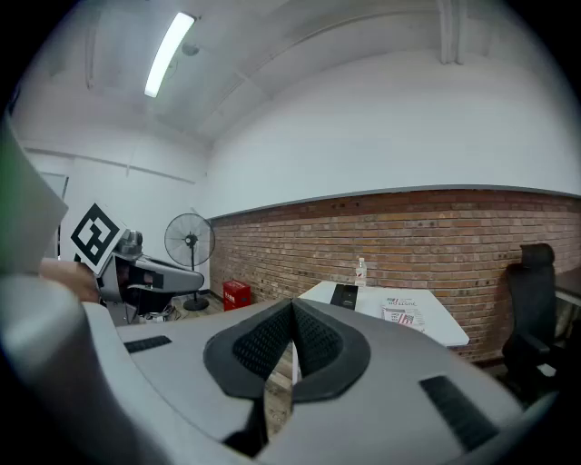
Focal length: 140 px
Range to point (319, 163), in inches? Along the camera's viewing axis, point (319, 163) is 42.2 inches out.
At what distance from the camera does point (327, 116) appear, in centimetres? The z-distance from the camera to point (327, 116) is 105.3 centimetres.
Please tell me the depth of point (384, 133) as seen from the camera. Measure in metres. Point (384, 133) sits 0.778 metres from the camera.
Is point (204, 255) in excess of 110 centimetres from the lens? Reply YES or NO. YES
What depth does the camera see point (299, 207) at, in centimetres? Point (299, 207) appears at a camera distance of 133.1 centimetres.
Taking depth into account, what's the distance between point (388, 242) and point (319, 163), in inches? The Euclidean distance from point (388, 242) to point (319, 163) measures 32.9 inches.
